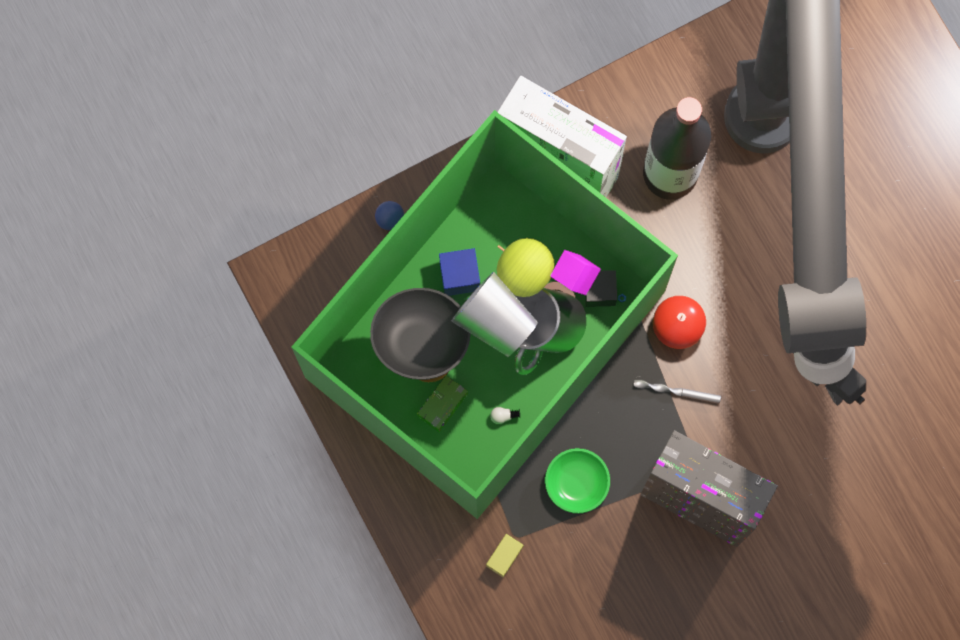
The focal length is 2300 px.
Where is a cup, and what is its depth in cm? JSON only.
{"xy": [496, 316], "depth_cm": 287.7}
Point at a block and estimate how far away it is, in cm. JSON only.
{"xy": [575, 272], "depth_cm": 290.7}
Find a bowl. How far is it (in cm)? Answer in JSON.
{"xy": [577, 480], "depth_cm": 305.4}
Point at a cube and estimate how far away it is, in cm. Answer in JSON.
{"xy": [459, 271], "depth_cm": 306.4}
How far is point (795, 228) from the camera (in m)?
2.634
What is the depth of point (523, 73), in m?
3.900
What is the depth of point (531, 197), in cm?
313.4
